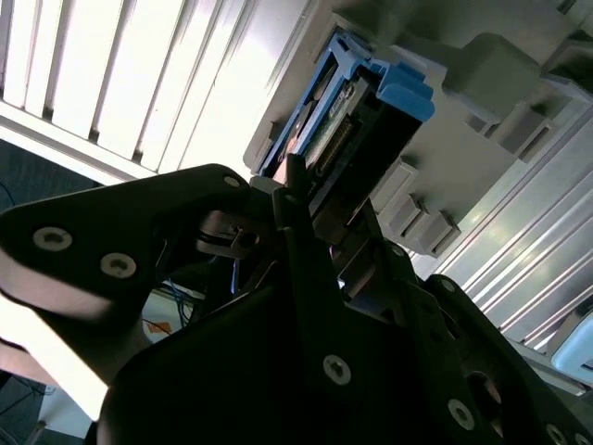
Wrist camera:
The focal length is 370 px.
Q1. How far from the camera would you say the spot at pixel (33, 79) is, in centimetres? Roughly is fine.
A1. 30 cm

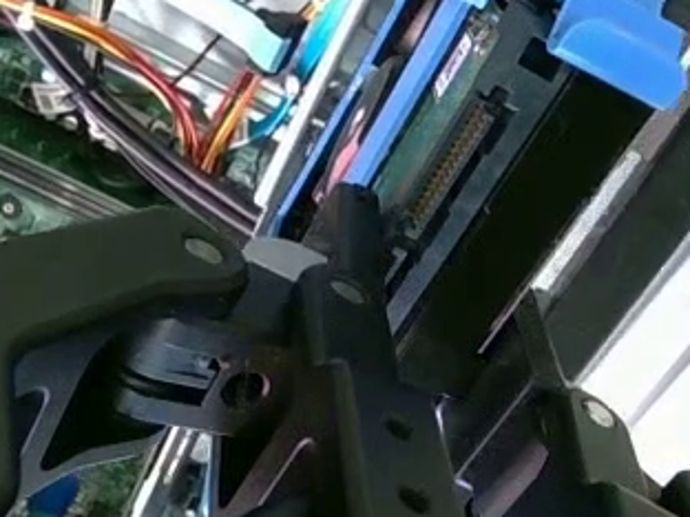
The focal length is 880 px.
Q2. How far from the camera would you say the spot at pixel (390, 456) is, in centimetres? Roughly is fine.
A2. 9 cm

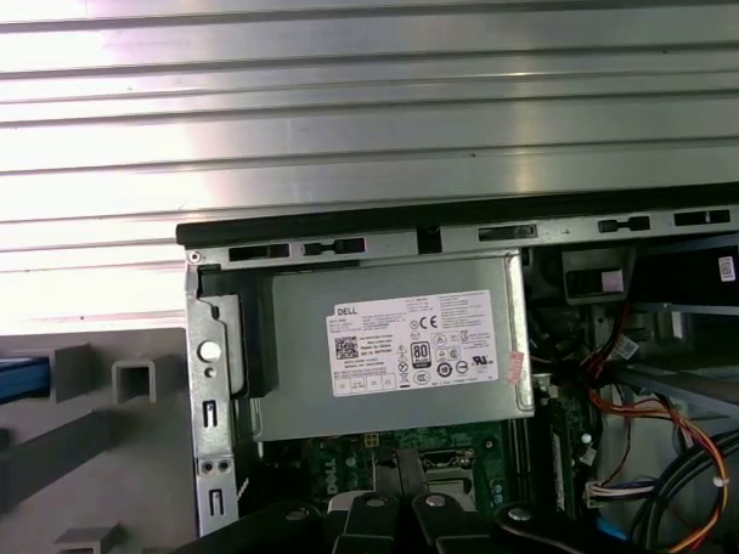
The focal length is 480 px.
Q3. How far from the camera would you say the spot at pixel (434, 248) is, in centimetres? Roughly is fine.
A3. 22 cm

